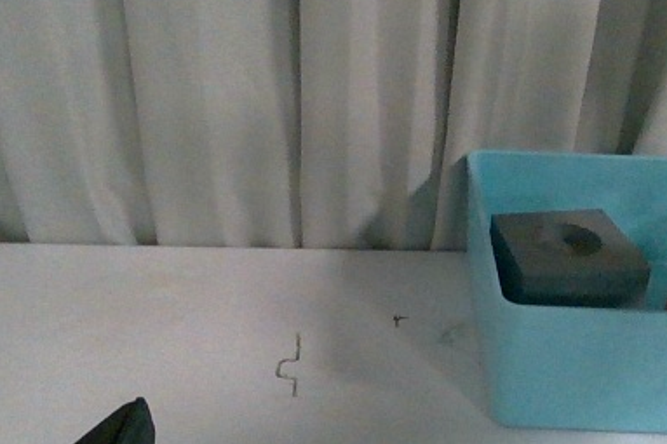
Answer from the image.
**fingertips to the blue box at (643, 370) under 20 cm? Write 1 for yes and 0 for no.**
0

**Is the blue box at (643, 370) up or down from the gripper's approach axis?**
down

